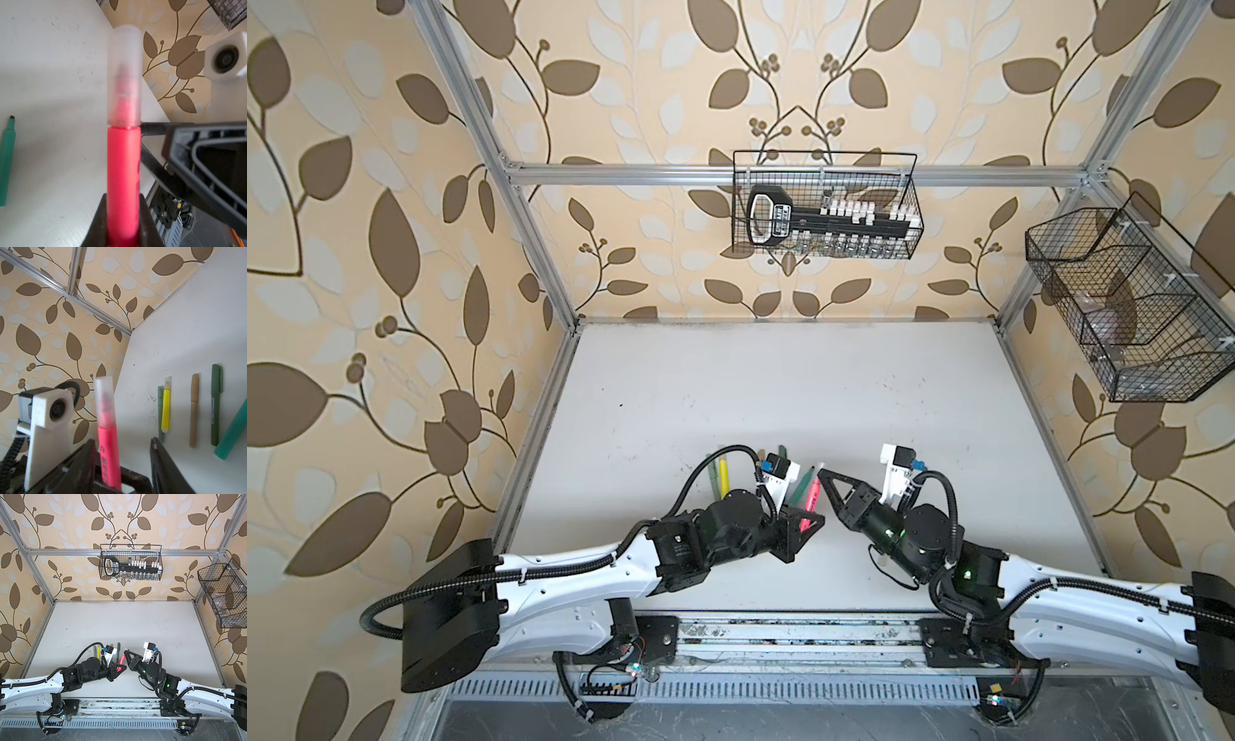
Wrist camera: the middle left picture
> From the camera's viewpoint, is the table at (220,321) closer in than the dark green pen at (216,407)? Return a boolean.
false
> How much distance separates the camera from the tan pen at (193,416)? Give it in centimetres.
It's 28.3 cm away.
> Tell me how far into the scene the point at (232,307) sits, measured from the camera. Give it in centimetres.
The point at (232,307) sits about 30.4 cm away.
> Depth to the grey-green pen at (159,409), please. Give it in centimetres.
36.5 cm from the camera.
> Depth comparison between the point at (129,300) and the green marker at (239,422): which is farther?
The point at (129,300) is farther.
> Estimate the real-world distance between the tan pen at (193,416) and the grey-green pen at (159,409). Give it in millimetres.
Roughly 95 mm.
